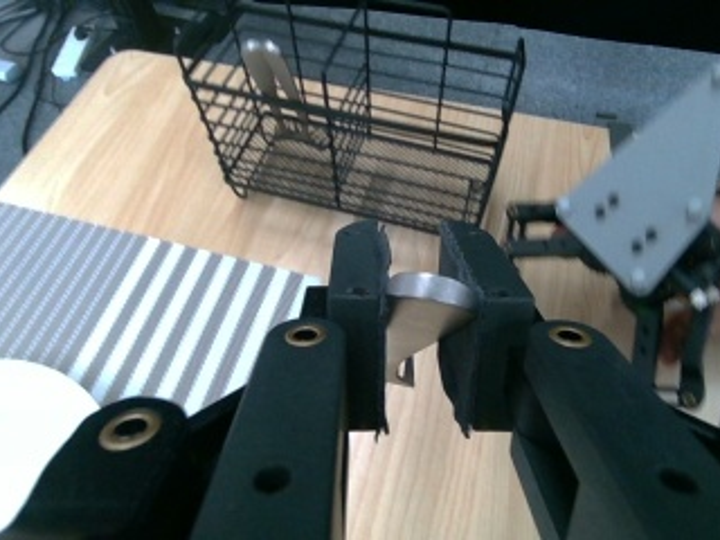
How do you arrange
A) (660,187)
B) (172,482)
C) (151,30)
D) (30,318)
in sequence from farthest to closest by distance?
(151,30) → (30,318) → (660,187) → (172,482)

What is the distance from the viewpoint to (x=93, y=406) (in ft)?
0.986

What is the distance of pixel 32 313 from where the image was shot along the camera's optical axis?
37.7 cm

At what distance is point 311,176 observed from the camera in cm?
42.2

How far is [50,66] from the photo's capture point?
1.561 m

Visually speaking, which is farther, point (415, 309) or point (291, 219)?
point (291, 219)

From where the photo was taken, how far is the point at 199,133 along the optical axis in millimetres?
462

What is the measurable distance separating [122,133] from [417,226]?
0.296m

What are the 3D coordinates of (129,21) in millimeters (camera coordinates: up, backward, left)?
(746, -1481, 690)

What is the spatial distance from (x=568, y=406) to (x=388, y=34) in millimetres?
309

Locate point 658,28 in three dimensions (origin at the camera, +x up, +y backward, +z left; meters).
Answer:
(0.567, -1.109, -0.699)

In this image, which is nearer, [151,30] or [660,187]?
[660,187]

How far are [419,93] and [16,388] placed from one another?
128.7 cm

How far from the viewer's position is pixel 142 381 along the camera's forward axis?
34.4 cm

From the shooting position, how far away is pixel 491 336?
0.273 feet

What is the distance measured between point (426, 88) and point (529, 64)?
316mm

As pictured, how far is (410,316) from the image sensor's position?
0.303ft
